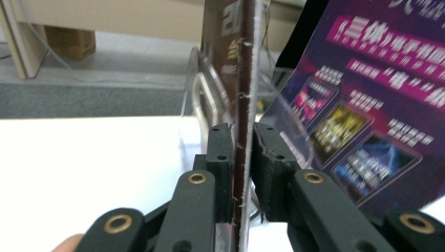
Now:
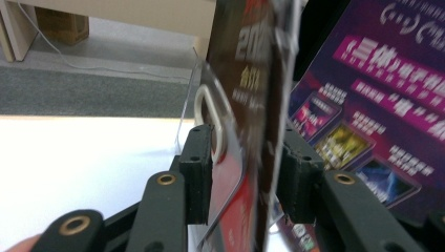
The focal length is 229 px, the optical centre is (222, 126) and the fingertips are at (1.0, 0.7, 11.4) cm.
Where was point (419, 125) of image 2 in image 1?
[416, 95]
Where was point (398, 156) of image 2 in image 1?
[397, 129]
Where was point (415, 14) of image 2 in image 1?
out of view
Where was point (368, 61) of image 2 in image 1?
[361, 38]
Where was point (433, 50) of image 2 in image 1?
[423, 19]
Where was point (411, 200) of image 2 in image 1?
[413, 171]
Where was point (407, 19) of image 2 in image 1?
out of view
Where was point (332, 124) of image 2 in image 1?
[330, 105]
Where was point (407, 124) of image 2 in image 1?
[404, 96]
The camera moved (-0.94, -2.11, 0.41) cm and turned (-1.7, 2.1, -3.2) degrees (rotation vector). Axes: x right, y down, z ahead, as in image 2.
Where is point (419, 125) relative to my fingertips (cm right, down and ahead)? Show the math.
Same point in image 1: (416, 95)
Lens distortion: small
With the camera's turn undone = (416, 95) rotated by (1.7, -2.1, 3.2) degrees = (404, 99)
Shift in y = 99 - 125 = -26 px
Pixels from centre = 99 - 126 = -27 px
Depth = (focal length * move down - pixels from centre * move ahead) / shift = (229 * (-2.11) - (-27) * 0.41) / (-26) = (-483.19 - (-11.07)) / (-26) = -472.12 / (-26) = 18.2 cm
Right of the camera ~ 15.9 cm
Down from the camera ~ -0.1 cm
Offset = (right, down, depth) - fingertips = (15.9, -0.1, 18.2) - (1.0, 0.7, 11.4) = (14.9, -0.8, 6.8) cm
Would the fingertips close on that exact spot? no
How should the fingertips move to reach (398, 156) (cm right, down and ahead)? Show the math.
Same point in image 1: (397, 129)
Lens distortion: small
With the camera's turn undone = (397, 129) rotated by (1.7, -2.1, 3.2) degrees = (384, 131)
Shift in y = 131 - 156 = -25 px
Pixels from centre = 131 - 126 = 5 px
Depth = (focal length * move down - pixels from centre * move ahead) / shift = (229 * (-2.11) - 5 * 0.41) / (-25) = (-483.19 - 2.05) / (-25) = -485.24 / (-25) = 19.4 cm
Right of the camera ~ 15.1 cm
Down from the camera ~ 2.6 cm
Offset = (right, down, depth) - fingertips = (15.1, 2.6, 19.4) - (1.0, 0.7, 11.4) = (14.1, 1.9, 8.0) cm
Would the fingertips close on that exact spot? no
